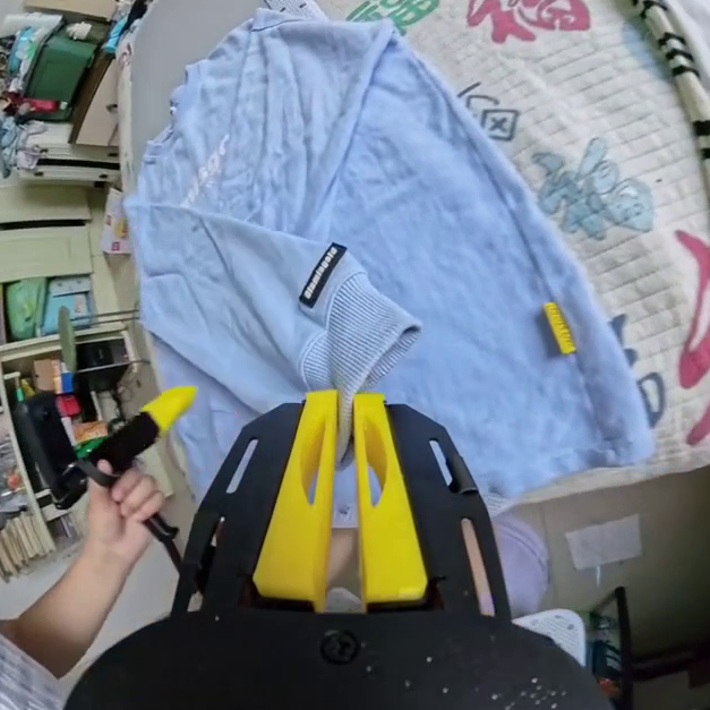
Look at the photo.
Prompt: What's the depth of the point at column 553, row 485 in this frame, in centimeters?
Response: roughly 27.8 centimeters

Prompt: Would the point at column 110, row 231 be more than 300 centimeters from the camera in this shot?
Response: no

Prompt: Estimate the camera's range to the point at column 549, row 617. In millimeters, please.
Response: roughly 432 millimeters

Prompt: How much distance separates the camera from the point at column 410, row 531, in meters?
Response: roughly 0.065 meters

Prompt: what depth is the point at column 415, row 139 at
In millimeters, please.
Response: roughly 292 millimeters

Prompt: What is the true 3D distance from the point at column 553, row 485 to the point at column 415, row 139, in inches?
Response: roughly 15.1 inches

